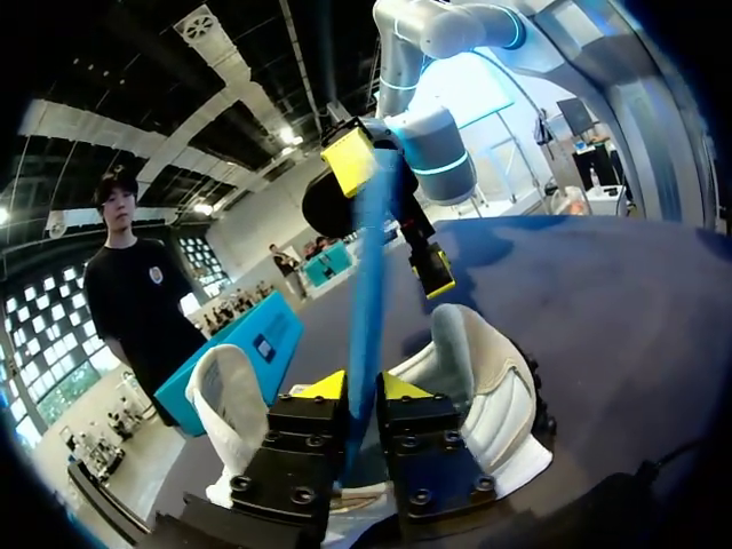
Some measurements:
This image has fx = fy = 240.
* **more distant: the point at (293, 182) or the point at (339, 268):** The point at (293, 182)
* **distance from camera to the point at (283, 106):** 5.4 m
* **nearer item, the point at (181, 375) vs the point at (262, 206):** The point at (181, 375)
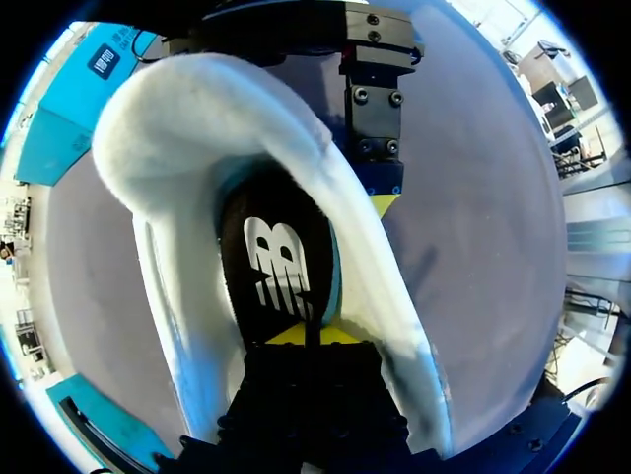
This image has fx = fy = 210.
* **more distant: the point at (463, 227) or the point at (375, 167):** The point at (463, 227)
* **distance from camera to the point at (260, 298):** 0.1 m
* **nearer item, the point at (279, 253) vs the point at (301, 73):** The point at (279, 253)
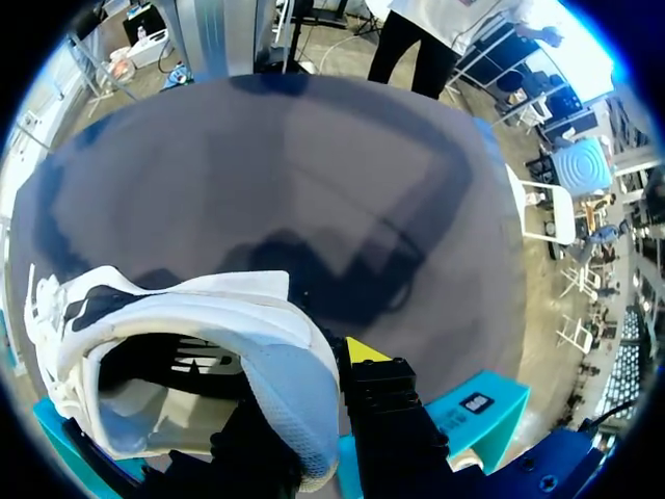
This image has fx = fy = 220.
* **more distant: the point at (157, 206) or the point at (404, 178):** The point at (404, 178)
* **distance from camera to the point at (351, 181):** 0.3 m
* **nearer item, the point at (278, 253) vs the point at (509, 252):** The point at (278, 253)
